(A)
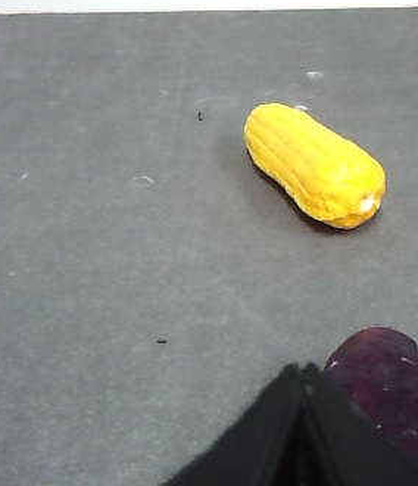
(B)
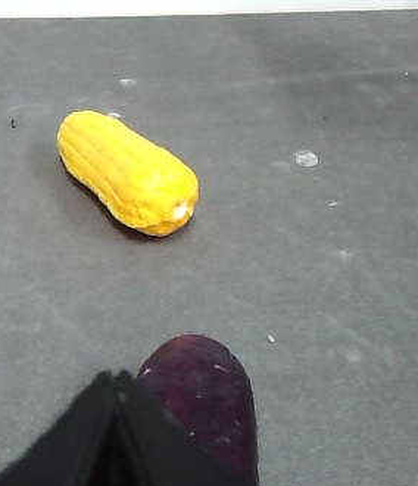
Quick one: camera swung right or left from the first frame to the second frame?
Right
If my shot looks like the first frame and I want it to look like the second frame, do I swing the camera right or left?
Right
